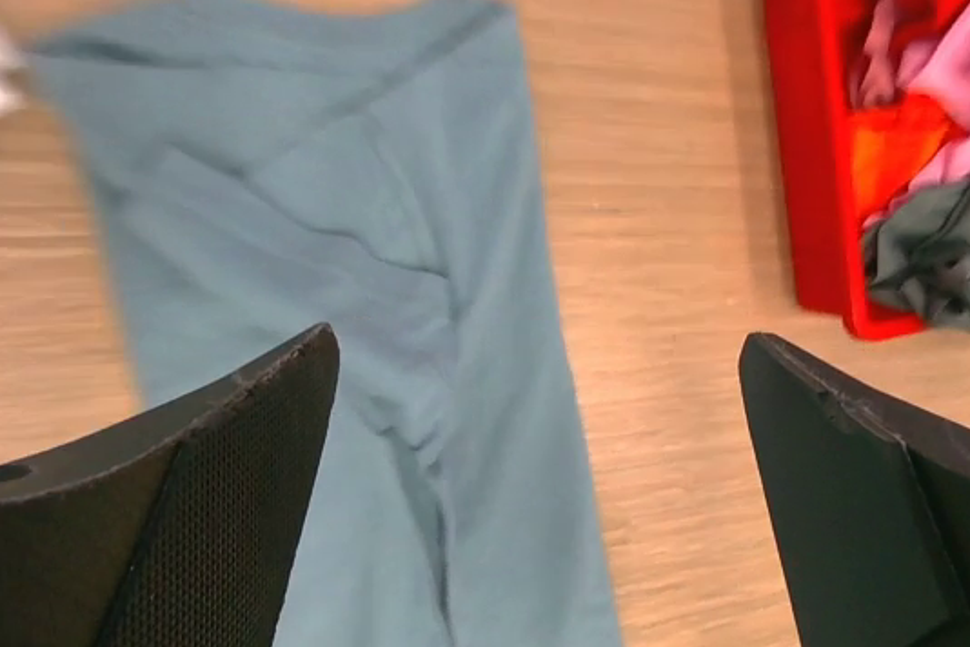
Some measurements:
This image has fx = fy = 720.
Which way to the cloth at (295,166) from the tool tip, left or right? left
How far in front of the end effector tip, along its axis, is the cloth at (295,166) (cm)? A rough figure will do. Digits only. 23
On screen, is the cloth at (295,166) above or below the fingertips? above
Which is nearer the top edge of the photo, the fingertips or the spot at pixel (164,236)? the spot at pixel (164,236)
